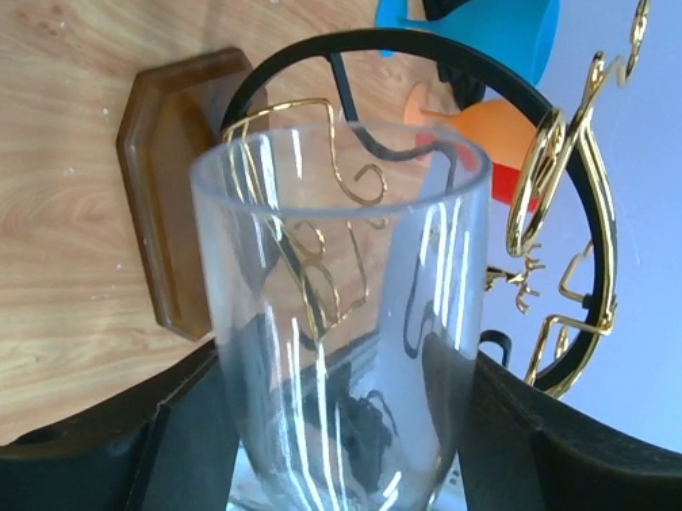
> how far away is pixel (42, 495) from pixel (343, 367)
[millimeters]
Estimated: 57 millimeters.
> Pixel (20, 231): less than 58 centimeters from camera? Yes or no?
Yes.
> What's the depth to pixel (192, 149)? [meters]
Close to 0.360 meters.
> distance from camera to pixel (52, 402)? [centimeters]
34.3 centimeters.
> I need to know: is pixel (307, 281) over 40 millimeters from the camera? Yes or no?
Yes.
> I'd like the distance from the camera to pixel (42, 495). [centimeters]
Pixel (42, 495) sits about 5.2 centimeters away.
